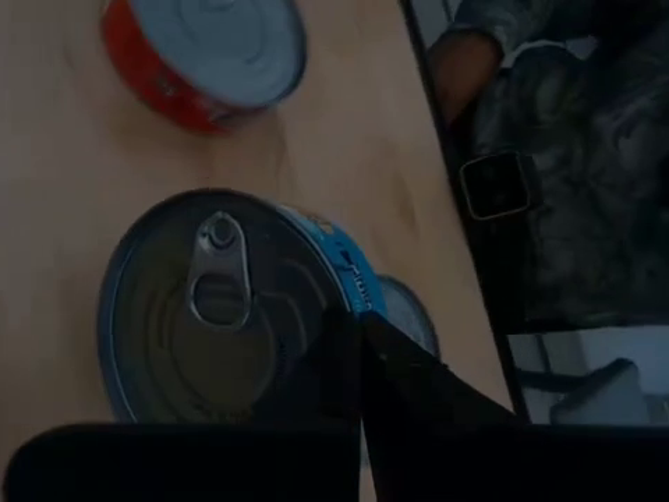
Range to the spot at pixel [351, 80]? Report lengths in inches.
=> about 11.1 inches
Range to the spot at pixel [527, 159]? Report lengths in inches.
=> about 12.5 inches
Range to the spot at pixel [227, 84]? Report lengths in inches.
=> about 7.2 inches
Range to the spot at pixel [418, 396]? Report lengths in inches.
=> about 2.6 inches
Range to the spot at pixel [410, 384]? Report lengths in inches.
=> about 2.7 inches
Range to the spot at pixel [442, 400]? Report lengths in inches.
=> about 2.5 inches
